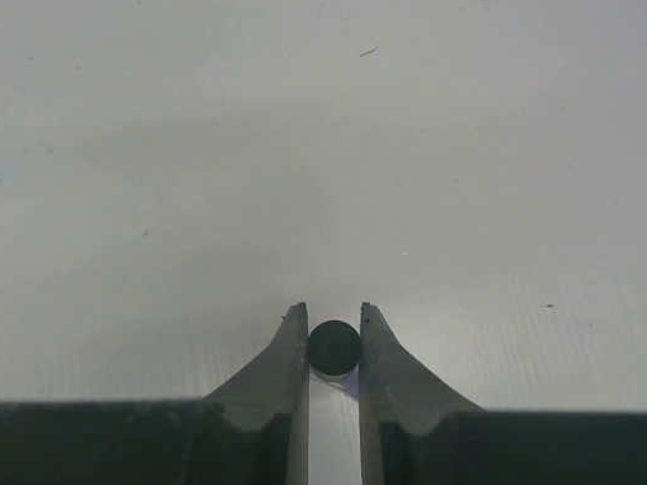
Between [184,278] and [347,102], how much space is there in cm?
13.0

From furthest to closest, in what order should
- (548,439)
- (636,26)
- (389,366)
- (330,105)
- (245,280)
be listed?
(636,26) → (330,105) → (245,280) → (389,366) → (548,439)

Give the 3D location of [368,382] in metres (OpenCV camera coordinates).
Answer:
(0.009, 0.027, 0.091)

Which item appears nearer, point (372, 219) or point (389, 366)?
point (389, 366)

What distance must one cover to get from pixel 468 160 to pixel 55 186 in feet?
0.71

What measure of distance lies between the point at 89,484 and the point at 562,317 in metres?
0.26

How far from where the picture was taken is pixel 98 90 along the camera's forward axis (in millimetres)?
263

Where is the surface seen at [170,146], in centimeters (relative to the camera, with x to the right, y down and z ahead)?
(-8.0, -5.0, 25.7)

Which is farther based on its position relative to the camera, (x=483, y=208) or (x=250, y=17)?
(x=250, y=17)

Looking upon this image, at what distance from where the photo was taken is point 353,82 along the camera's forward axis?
0.28 m

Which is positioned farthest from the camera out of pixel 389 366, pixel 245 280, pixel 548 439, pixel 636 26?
pixel 636 26

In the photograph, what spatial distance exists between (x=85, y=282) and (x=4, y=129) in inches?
3.66

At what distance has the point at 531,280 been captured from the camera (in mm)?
252

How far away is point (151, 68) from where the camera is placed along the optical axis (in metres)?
0.27

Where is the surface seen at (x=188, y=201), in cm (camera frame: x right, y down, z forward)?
(-6.9, -2.1, 25.0)

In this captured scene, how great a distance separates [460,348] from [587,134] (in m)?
0.15

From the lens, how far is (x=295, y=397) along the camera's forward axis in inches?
3.18

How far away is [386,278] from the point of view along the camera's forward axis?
0.25m

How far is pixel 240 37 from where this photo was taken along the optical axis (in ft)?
0.91

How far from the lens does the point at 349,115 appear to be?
0.27 m

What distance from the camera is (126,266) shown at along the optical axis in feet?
0.78

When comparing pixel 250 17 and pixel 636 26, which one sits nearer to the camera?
pixel 250 17

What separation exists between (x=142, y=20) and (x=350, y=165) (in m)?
0.14
